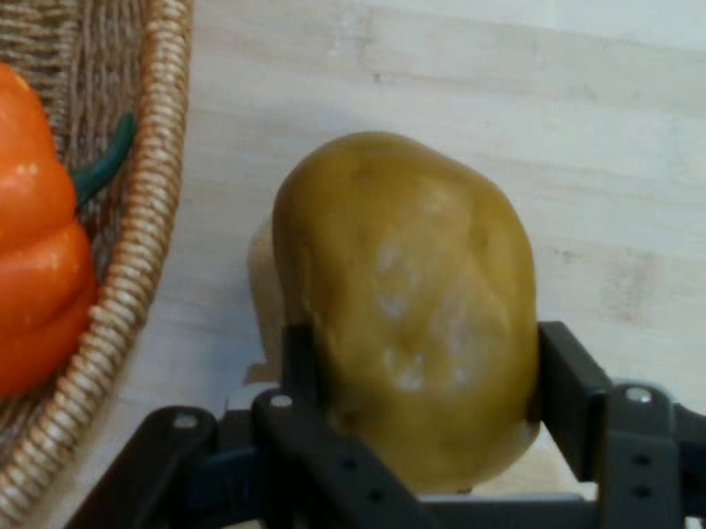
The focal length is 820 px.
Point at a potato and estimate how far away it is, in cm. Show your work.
Location: (407, 293)
Opposite edges: (311, 327), (534, 293)
Span in pixels = sqrt((534 - 311)^2 + (327 - 293)^2) = 226 px
Physical span: about 4.7 cm
Distance from the camera = focal length * physical span / span in pixels = 820 * 4.7 / 226 = 17.1 cm
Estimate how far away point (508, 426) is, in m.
0.162
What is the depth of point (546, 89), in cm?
27.5
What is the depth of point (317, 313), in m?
0.168
